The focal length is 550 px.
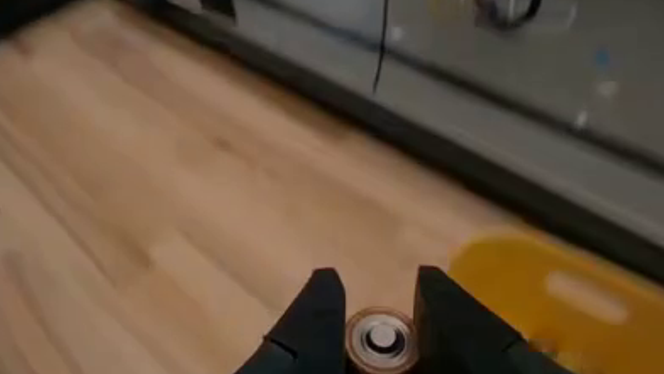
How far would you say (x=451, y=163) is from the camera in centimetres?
33.2

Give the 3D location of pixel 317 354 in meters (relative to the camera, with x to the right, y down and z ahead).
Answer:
(-0.002, 0.021, 0.070)

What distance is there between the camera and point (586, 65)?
5.775 ft

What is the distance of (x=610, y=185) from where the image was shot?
4.668 ft

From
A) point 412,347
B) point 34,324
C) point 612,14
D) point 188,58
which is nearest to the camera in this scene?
point 412,347

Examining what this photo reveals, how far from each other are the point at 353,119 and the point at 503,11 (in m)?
1.729

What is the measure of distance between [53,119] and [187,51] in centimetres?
12.2

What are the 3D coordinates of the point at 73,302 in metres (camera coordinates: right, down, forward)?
(-0.145, 0.065, 0.303)

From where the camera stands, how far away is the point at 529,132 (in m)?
1.589

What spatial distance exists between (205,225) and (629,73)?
1738 millimetres

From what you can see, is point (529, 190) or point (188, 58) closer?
point (529, 190)

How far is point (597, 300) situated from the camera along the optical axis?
0.752 feet

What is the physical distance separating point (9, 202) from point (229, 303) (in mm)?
184

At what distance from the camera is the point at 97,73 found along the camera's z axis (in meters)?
0.457

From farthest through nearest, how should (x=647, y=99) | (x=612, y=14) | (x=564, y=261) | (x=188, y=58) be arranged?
(x=612, y=14), (x=647, y=99), (x=188, y=58), (x=564, y=261)

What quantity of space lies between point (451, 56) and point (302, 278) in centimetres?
168.8

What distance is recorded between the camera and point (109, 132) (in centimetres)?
40.3

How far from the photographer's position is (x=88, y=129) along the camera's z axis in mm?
408

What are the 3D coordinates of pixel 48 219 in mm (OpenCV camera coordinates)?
(-183, 21, 348)

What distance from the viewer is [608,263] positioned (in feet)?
0.942

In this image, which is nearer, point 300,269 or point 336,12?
point 300,269

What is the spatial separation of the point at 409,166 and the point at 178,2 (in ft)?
0.924

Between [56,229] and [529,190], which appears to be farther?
[56,229]
